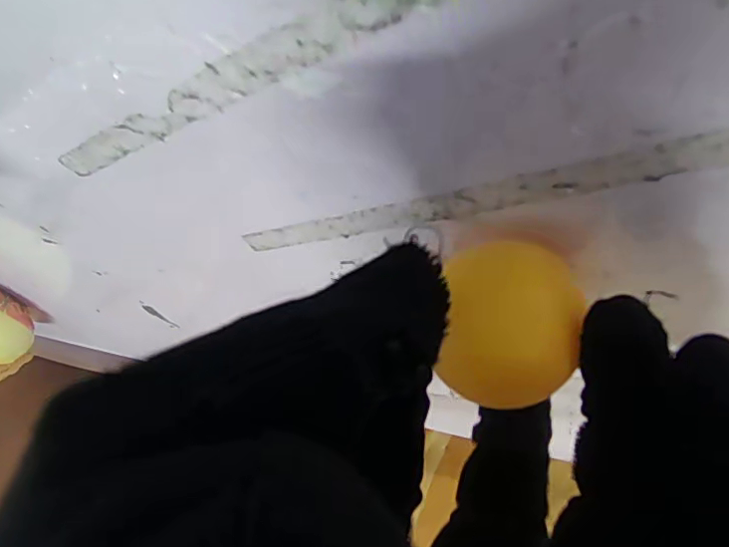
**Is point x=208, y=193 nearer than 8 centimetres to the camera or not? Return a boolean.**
false

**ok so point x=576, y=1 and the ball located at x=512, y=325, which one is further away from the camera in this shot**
the ball located at x=512, y=325

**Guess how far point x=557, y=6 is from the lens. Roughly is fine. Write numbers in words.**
eight centimetres

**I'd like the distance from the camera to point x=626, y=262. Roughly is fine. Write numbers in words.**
thirteen centimetres

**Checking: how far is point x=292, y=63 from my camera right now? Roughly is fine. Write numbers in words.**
eleven centimetres

